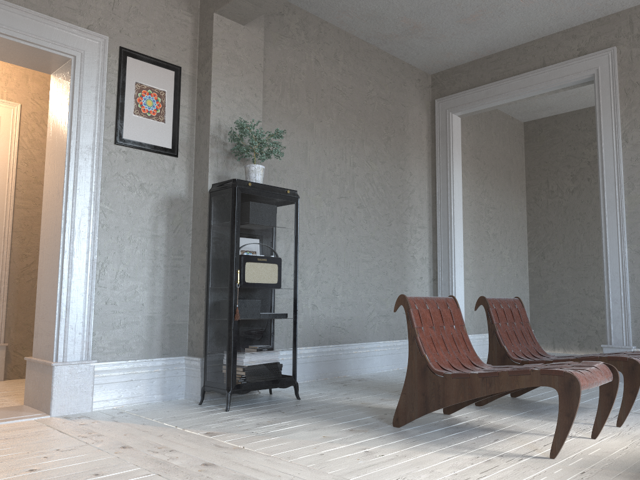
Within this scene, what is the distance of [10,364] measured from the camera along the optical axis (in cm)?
471

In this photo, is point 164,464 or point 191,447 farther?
point 191,447

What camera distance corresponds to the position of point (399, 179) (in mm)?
5851

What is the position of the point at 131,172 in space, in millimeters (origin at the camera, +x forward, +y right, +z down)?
(3718, -1426, -455)

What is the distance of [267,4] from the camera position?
3932mm

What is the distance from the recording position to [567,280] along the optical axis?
24.5ft

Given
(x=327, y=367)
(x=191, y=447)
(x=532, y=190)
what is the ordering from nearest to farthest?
(x=191, y=447) → (x=327, y=367) → (x=532, y=190)

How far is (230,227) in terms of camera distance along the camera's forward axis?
3.57 metres

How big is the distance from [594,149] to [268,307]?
5.58 metres

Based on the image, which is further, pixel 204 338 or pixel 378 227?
pixel 378 227

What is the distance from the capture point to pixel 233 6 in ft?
13.0

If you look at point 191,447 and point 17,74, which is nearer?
point 191,447

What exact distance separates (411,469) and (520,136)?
21.9 feet

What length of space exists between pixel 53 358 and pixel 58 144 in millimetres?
1342

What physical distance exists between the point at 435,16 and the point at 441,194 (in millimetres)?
1885

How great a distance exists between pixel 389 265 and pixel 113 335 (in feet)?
9.41

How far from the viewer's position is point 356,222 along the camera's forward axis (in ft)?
17.4

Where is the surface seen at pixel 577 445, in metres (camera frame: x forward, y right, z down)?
(2.62, 1.10, 0.97)

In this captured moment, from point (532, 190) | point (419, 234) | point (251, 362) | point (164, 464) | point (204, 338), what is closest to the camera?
point (164, 464)

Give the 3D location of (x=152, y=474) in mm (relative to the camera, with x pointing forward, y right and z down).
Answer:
(2153, -746, 913)

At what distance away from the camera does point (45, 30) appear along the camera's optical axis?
3369 mm

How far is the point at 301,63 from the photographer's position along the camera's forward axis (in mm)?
4940

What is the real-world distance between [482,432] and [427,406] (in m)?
0.32
